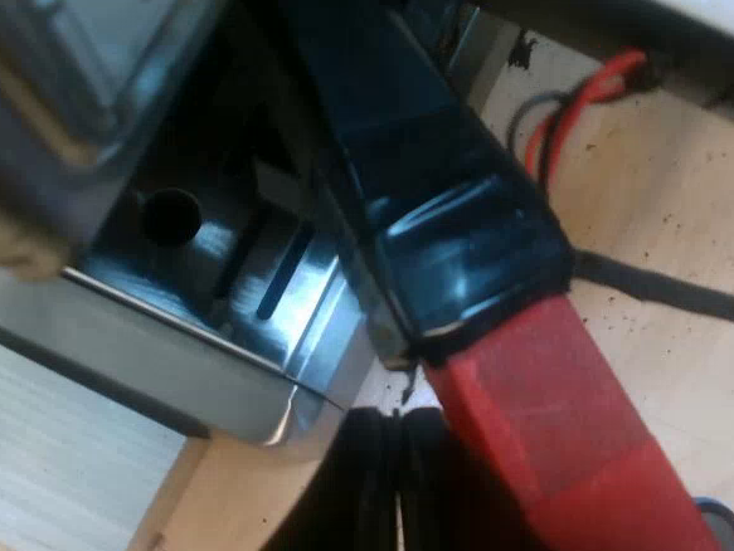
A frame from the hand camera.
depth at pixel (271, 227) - 24.2 cm.
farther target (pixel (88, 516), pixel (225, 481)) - Pixel (225, 481).
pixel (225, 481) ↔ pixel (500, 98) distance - 18.8 cm.
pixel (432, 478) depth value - 9.1 cm.
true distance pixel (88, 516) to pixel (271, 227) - 10.1 cm.
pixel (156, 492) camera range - 22.6 cm.
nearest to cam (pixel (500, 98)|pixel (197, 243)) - Pixel (197, 243).
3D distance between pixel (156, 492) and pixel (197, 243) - 7.6 cm.
